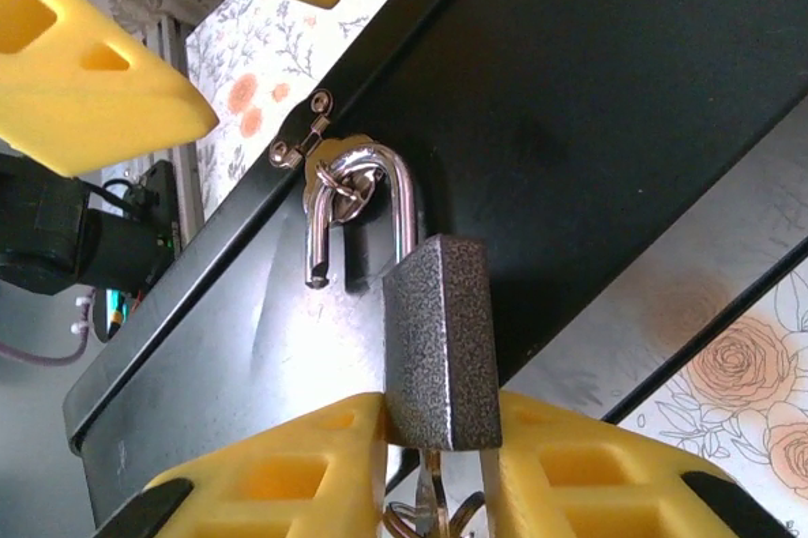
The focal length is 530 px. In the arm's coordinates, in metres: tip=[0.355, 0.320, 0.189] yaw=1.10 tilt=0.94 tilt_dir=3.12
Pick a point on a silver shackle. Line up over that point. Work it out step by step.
Silver shackle: pixel (374, 155)
Spot straight below the gripper: (638, 417)
Gap right in the picture ≈ -0.008 m
Gap up in the picture ≈ 0.050 m
Picture right, in the arm's axes = (cos(yaw), sin(yaw)) = (cos(1.10), sin(1.10)) = (0.454, 0.891)
Picture up, in the arm's axes = (-sin(yaw), cos(yaw)) = (-0.891, 0.454)
Move = gap right · picture right + gap up · picture up = -0.008 · (0.454, 0.891) + 0.050 · (-0.891, 0.454) = (-0.048, 0.016) m
Target = tip + move = (0.355, 0.320) + (-0.048, 0.016) = (0.307, 0.336) m
Length of the move = √((-0.048)² + 0.016²) = 0.051 m
Already lined up (within 0.02 m)? 0.051 ≥ 0.02, so no
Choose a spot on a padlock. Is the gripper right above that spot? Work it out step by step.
Padlock: pixel (440, 353)
Spot straight below the gripper: (638, 417)
Gap right in the picture ≈ 0.016 m (measured in the arm's xy plane; from this camera angle, the point appears left of the landing spot)
Gap up in the picture ≈ 0.007 m
Picture right, in the arm's axes = (cos(yaw), sin(yaw)) = (cos(1.10), sin(1.10)) = (0.454, 0.891)
Picture up, in the arm's axes = (-sin(yaw), cos(yaw)) = (-0.891, 0.454)
Move = gap right · picture right + gap up · picture up = 0.016 · (0.454, 0.891) + 0.007 · (-0.891, 0.454) = (0.001, 0.017) m
Target = tip + move = (0.355, 0.320) + (0.001, 0.017) = (0.356, 0.337) m
Length of the move = √(0.001² + 0.017²) = 0.017 m
Lined up (within 0.02 m)? 0.017 < 0.02, so yes
